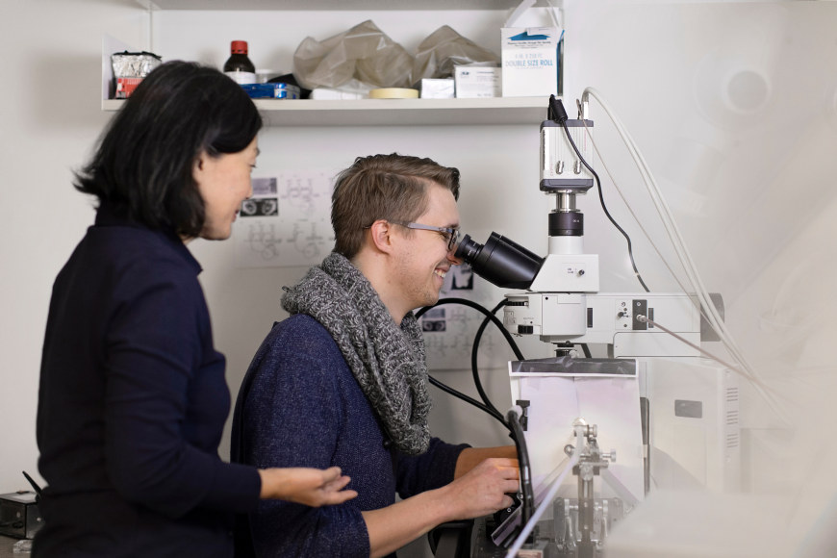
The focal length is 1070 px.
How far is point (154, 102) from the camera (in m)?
1.612
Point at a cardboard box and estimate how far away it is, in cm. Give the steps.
Location: (531, 61)
Edge pixels: (527, 96), (535, 27)
Span in pixels = √((535 − 527)² + (96 − 27)²) = 69 px
Actual span ≈ 17.0 cm
Distance = focal length × actual span ÷ span in pixels = 1070 × 17.0 ÷ 69 = 263.6 cm
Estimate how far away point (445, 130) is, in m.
2.885
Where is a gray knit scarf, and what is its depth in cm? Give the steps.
Location: (370, 345)
Edge pixels: (318, 266), (428, 445)
Span in pixels = √((428 − 318)² + (445 − 266)²) = 210 px
Actual span ≈ 41.4 cm
Distance = focal length × actual span ÷ span in pixels = 1070 × 41.4 ÷ 210 = 210.9 cm
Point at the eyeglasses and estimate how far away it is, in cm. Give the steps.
Location: (442, 230)
Edge pixels: (390, 221), (458, 239)
Span in pixels = √((458 − 390)² + (239 − 221)²) = 70 px
Actual span ≈ 15.0 cm
Distance = focal length × actual span ÷ span in pixels = 1070 × 15.0 ÷ 70 = 229.3 cm
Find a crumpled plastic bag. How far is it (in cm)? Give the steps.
Location: (353, 60)
Edge pixels: (293, 61), (413, 59)
Span in pixels = √((413 − 293)² + (61 − 59)²) = 120 px
Actual span ≈ 30.4 cm
Distance = focal length × actual span ÷ span in pixels = 1070 × 30.4 ÷ 120 = 271.1 cm
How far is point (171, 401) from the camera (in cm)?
152.2
